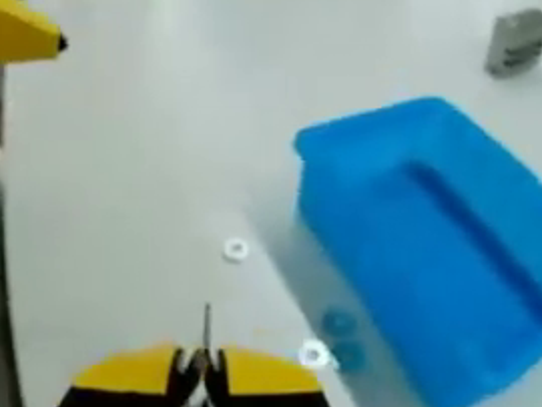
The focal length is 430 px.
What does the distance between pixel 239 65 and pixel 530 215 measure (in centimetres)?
29.6

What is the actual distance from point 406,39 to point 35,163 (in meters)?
0.44

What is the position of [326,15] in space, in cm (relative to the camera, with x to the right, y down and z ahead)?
(7.9, -24.3, 51.7)

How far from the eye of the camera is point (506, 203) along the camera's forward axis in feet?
0.79

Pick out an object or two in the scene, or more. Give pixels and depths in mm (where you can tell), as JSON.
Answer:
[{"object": "thin tweezers", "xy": [207, 329]}, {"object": "container", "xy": [450, 239], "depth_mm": 254}]

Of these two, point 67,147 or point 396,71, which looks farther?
point 396,71

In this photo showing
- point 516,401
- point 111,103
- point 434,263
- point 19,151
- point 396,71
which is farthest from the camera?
point 396,71

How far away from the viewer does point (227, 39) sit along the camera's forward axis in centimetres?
44.2

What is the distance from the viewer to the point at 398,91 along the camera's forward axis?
38.5cm

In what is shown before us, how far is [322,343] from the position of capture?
20.4cm

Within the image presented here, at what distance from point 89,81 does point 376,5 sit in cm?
42.7

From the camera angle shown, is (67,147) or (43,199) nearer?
(43,199)

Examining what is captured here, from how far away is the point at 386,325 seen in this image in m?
0.20

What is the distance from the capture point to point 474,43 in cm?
49.7

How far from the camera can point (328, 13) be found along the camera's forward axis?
1.728ft

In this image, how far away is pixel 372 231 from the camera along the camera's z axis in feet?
0.64

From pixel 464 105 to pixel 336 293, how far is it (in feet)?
0.84

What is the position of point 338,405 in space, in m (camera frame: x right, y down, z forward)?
(0.034, 0.095, 0.182)
